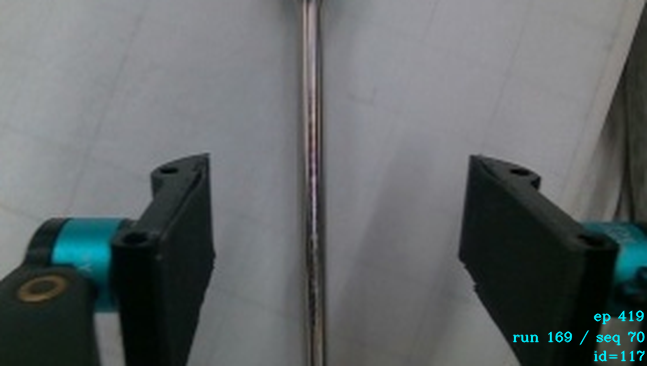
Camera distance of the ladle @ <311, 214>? 0.126 metres
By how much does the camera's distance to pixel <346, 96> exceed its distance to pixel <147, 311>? 0.063 metres
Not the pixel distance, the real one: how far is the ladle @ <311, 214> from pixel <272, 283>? 0.021 metres
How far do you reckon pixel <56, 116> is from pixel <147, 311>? 0.082 metres
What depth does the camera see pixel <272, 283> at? 0.129 metres
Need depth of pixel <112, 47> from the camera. 0.128 metres
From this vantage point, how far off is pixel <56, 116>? 0.126 metres
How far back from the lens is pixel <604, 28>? 0.135 metres
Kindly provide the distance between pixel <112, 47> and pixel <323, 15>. 0.056 metres
